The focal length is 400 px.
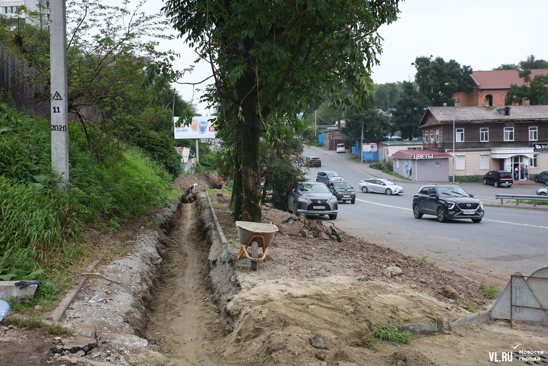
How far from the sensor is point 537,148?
47.1 meters

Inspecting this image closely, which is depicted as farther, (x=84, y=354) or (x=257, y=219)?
(x=257, y=219)

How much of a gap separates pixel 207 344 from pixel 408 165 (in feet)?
162

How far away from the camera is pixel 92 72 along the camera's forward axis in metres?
11.1

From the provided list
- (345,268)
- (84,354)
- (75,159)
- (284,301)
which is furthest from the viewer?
(75,159)

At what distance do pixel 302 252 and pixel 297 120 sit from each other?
4847 millimetres

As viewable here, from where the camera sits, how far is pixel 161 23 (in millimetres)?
11906

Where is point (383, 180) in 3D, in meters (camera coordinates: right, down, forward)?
(10.15, -0.28, 37.50)

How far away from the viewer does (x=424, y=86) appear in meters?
68.1

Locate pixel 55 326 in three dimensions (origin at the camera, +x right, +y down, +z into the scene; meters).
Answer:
(-2.50, 1.63, 4.61)

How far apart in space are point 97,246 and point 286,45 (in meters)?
6.77

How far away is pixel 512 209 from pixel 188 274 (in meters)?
21.7

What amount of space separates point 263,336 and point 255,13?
23.0 feet

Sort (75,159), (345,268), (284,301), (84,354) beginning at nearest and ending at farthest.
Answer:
(84,354), (284,301), (345,268), (75,159)

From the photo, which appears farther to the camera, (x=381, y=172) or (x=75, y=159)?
(x=381, y=172)

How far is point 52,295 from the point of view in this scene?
5.50 metres

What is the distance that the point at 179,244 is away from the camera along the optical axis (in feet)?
41.7

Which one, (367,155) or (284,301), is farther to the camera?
(367,155)

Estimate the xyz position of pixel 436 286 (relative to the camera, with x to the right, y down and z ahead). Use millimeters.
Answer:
(2890, 1836, 7172)

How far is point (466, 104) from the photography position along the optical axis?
69.1 metres

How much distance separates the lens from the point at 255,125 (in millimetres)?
11219

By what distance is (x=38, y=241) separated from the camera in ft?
21.2

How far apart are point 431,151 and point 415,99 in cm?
1735
